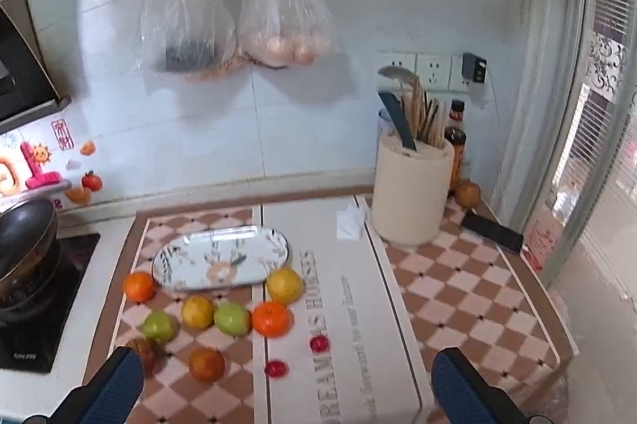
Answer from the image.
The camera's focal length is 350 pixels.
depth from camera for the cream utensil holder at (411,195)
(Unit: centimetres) The camera is 60.9cm from the cream utensil holder at (411,195).
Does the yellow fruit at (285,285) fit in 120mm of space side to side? yes
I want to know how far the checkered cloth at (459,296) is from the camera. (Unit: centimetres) The depth is 58.8cm.
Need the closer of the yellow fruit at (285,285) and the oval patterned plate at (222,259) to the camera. Pretty sure it's the yellow fruit.
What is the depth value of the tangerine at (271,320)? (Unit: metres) Approximately 0.548m.
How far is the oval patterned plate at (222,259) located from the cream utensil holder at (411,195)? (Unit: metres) They're about 0.389m apart.
